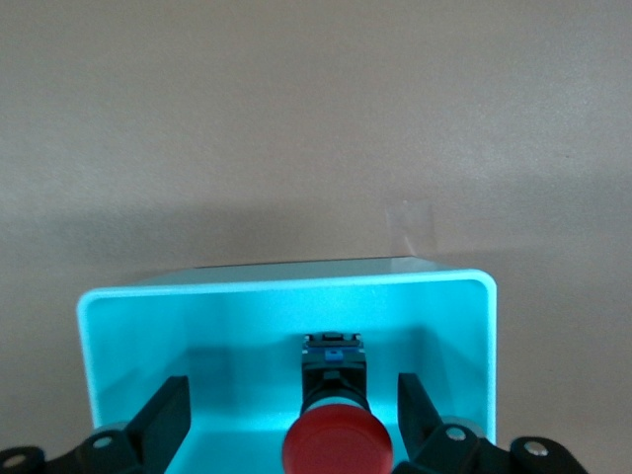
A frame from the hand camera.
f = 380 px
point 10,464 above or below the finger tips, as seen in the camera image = Below.
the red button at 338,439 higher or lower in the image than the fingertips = Lower.
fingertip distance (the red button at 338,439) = 3.3 cm.
